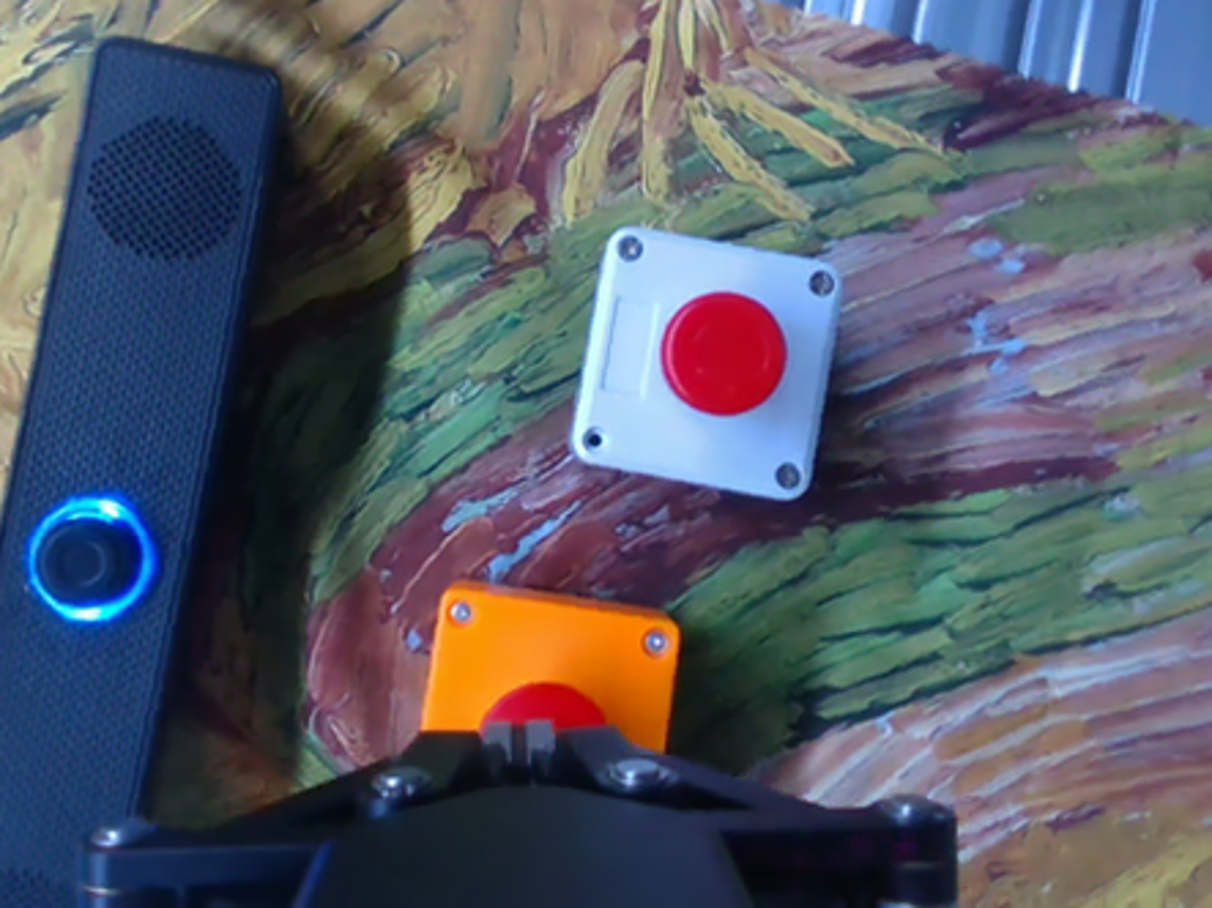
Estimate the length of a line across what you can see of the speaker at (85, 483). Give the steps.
Actual span ≈ 5.7 cm
Edges: (12, 468), (203, 508)
Span in pixels = √((203 − 12)² + (508 − 468)²) = 195 px
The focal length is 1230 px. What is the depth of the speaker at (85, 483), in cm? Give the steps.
Distance = focal length × actual span / span in pixels = 1230 × 5.7 / 195 = 36.0 cm
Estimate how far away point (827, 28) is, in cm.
42.8
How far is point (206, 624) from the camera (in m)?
0.420
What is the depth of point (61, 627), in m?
0.370
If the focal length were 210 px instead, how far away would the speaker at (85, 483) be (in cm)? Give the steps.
Distance = focal length × actual span / span in pixels = 210 × 5.7 / 195 = 6.1 cm
